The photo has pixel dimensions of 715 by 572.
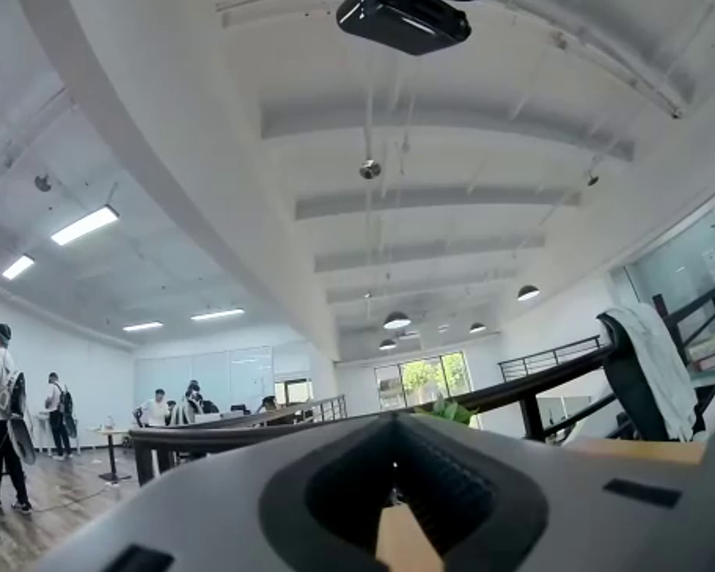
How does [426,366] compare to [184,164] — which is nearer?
[184,164]

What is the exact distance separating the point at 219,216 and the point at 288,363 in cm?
429.5

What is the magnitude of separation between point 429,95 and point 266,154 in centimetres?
180.1

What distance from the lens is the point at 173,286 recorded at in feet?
13.827

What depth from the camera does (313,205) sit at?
11.115ft

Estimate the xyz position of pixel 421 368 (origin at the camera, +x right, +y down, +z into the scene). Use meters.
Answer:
(1.579, 2.068, 5.548)

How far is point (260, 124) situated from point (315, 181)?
1.028m

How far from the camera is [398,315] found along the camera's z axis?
4.140 meters

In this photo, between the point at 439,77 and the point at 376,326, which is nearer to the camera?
the point at 439,77

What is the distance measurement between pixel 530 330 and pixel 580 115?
4719 millimetres

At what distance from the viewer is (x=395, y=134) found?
225.4cm

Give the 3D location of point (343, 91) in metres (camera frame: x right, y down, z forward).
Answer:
(-0.179, -1.838, 1.914)

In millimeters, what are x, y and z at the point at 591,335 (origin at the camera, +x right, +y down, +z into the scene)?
(4724, 986, 3414)

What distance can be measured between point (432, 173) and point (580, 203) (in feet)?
11.031

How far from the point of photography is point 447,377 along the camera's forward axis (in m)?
5.463

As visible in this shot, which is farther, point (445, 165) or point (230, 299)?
point (230, 299)

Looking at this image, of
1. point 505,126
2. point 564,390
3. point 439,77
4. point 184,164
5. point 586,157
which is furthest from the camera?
point 564,390

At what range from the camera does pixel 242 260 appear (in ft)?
5.839

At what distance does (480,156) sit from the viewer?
271.0 centimetres

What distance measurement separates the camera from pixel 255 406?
440.7 cm

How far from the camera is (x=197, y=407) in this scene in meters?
1.965

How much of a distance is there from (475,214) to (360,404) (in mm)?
4825

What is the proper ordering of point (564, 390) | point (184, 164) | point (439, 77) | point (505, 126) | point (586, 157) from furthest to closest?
1. point (564, 390)
2. point (586, 157)
3. point (505, 126)
4. point (439, 77)
5. point (184, 164)
